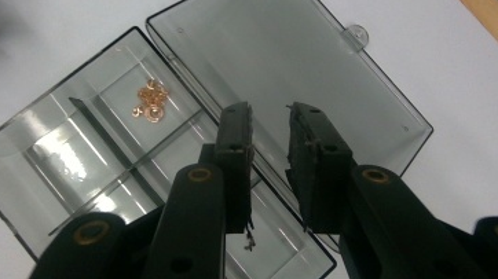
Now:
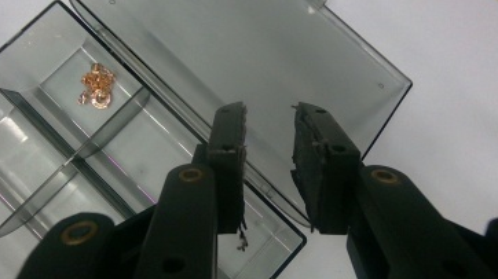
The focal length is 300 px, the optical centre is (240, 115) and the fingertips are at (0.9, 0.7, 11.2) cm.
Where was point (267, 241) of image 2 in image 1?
[292, 257]
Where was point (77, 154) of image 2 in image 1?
[134, 165]
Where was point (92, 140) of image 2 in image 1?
[148, 153]
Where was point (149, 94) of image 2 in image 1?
[200, 115]
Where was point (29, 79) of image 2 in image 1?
[91, 88]
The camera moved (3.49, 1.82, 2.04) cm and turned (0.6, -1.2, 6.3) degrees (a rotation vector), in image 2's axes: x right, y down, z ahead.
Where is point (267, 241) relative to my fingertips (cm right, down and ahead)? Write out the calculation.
In image 1: (292, 257)
Lens distortion: small
With the camera's turn undone = (292, 257) rotated by (-0.6, 1.2, -6.3) degrees = (314, 255)
Parallax in x = 314 − 267 = 47 px
Pixels from centre = 314 − 240 = 74 px
Depth = (focal length × move right − pixels from centre × move ahead) ÷ parallax = (300 × 3.49 − 74 × 2.04) ÷ 47 = (1047 − 150.96) ÷ 47 = 896.04 ÷ 47 = 19.1 cm
Right of the camera = (x − centre x) × depth ÷ focal length = (267 − 240) × 19.1 ÷ 300 = 1.7 cm
Down from the camera = (y − centre y) × depth ÷ focal length = (241 − 115) × 19.1 ÷ 300 = 8.0 cm
Offset = (right, down, depth) − fingertips = (1.7, 8.0, 19.1) − (0.9, 0.7, 11.2) = (0.8, 7.3, 7.9) cm
If I closed now, would that point be between the fingertips? no
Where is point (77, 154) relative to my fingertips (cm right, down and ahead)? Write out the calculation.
In image 1: (134, 165)
Lens distortion: small
With the camera's turn undone = (134, 165) rotated by (-0.6, 1.2, -6.3) degrees = (147, 179)
Parallax in x = 147 − 77 = 70 px
Pixels from centre = 147 − 240 = -93 px
Depth = (focal length × move right − pixels from centre × move ahead) ÷ parallax = (300 × 3.49 − (-93) × 2.04) ÷ 70 = (1047 − (-189.72)) ÷ 70 = 1236.72 ÷ 70 = 17.7 cm
Right of the camera = (x − centre x) × depth ÷ focal length = (77 − 240) × 17.7 ÷ 300 = -9.6 cm
Down from the camera = (y − centre y) × depth ÷ focal length = (154 − 115) × 17.7 ÷ 300 = 2.3 cm
Offset = (right, down, depth) − fingertips = (-9.6, 2.3, 17.7) − (0.9, 0.7, 11.2) = (-10.5, 1.6, 6.5) cm
If I closed now, would that point be between the fingertips? no
